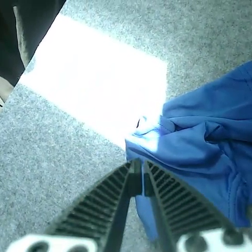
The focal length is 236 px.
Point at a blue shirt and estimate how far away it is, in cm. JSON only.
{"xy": [233, 142], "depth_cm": 28.0}
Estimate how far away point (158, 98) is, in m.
0.320
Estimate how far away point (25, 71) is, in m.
0.367
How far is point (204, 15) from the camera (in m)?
0.324
